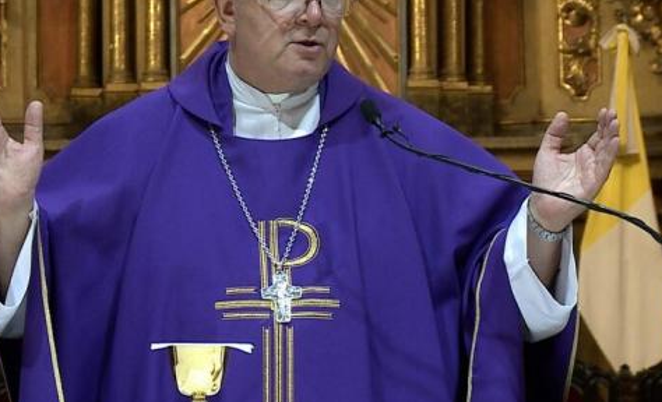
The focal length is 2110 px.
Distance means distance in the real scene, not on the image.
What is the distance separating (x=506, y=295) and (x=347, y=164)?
23.8 inches

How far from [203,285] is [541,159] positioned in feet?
2.92

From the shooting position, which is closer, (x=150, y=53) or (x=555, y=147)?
(x=555, y=147)

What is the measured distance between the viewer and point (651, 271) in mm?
10129

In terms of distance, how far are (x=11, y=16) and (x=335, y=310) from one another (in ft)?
22.2

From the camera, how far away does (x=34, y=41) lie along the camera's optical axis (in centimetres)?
1152

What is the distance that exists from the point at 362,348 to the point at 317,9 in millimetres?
825

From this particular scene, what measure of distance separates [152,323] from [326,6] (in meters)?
0.88

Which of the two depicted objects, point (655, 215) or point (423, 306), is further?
point (655, 215)

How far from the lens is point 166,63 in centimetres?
1112

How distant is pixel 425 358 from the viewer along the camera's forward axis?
16.7 ft

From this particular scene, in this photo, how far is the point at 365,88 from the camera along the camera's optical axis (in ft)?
18.1

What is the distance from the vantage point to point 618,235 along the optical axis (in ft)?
33.2

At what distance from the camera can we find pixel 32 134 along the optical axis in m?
4.70

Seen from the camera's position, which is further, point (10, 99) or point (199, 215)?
point (10, 99)

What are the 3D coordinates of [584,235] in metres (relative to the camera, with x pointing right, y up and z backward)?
(1.23, -0.17, -10.27)

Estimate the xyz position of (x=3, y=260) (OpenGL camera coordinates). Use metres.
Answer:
(-0.77, -0.14, -4.92)

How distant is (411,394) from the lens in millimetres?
5081

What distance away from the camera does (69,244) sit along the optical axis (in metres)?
5.14

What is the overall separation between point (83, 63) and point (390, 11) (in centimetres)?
171

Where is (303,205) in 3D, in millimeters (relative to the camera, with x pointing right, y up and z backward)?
(-68, -12, -5262)
